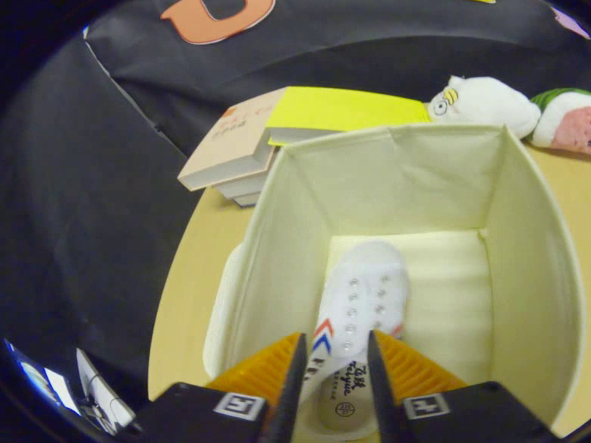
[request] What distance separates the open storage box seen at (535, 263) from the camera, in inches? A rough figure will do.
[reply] Estimated at 4 in.
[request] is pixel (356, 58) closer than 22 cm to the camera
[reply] No.
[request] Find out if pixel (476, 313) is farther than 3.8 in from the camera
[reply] Yes.
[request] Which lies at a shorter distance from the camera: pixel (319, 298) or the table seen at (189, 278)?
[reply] It's pixel (319, 298).
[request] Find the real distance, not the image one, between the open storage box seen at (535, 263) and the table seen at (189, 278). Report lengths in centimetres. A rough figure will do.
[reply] Somewhere around 49 cm.
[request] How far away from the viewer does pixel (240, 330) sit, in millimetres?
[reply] The camera is 130 mm from pixel (240, 330).
